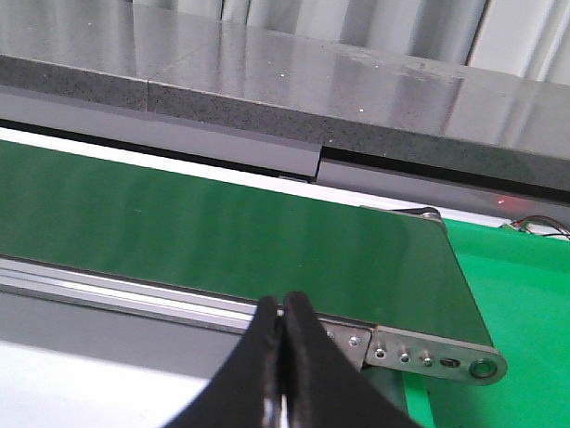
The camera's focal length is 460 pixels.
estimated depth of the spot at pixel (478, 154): 56.0cm
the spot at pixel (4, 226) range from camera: 30.2cm
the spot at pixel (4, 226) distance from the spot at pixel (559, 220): 62.5cm
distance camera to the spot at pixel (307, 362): 8.2cm
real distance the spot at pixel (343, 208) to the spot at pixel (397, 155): 19.9cm
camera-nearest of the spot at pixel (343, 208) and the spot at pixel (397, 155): The spot at pixel (343, 208)
